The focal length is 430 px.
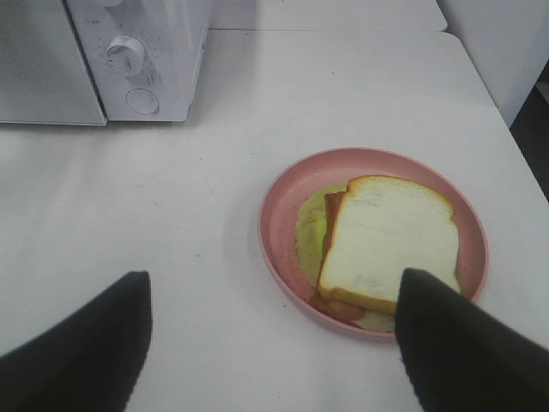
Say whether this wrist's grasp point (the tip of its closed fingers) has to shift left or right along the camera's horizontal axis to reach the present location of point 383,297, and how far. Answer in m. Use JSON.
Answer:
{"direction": "right", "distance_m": 0.083}

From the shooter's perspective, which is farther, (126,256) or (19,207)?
(19,207)

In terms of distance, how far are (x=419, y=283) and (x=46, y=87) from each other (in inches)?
19.35

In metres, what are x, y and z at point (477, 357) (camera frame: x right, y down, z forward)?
(0.038, 0.031, 0.081)

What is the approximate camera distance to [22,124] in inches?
20.94

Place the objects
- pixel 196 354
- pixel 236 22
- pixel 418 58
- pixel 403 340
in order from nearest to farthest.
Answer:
pixel 403 340 → pixel 196 354 → pixel 418 58 → pixel 236 22

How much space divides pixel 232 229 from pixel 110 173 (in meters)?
0.159

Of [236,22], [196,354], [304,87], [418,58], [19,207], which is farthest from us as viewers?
[236,22]

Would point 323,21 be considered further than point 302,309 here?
Yes

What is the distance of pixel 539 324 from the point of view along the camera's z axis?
0.373m

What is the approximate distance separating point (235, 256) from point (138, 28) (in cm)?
24.2

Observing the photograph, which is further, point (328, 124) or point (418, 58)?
point (418, 58)

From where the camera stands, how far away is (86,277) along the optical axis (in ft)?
1.295

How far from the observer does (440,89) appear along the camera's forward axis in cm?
58.8

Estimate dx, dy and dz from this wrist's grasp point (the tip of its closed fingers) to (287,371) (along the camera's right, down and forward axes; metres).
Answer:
(0.010, 0.113, 0.222)

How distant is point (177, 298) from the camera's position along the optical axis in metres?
0.383

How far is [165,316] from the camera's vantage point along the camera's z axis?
0.371 meters

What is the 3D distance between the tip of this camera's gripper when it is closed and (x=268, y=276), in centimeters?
28.1

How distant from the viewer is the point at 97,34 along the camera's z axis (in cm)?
42.9

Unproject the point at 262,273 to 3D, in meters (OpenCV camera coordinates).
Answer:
(-0.011, 0.078, 0.399)

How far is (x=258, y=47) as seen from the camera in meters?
0.650

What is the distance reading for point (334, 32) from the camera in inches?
26.80

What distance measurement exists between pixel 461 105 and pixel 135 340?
56.0 centimetres

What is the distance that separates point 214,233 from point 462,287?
0.233 metres

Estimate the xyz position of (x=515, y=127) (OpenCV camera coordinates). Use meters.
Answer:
(0.386, -0.100, 0.693)

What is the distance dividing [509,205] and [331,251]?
23.1 centimetres

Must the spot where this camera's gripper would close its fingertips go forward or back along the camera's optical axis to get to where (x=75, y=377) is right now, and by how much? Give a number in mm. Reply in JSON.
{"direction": "back", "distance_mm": 44}
